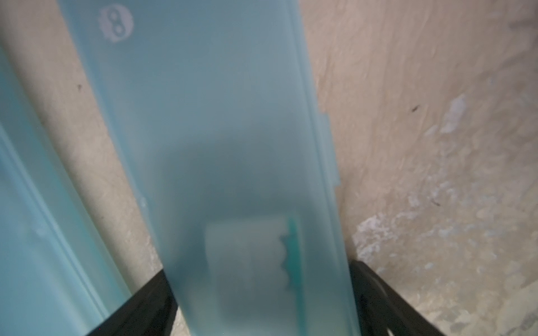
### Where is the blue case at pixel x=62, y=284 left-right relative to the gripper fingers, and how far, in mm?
left 91 mm

